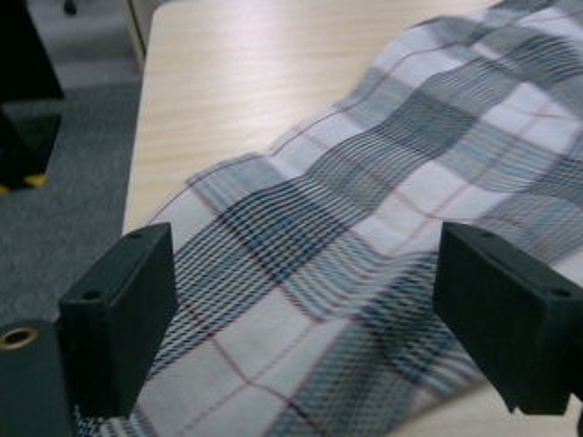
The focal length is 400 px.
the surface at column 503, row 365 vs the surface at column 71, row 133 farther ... The surface at column 71, row 133
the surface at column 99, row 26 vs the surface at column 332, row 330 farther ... The surface at column 99, row 26
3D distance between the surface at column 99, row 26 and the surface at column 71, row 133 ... 0.816 m
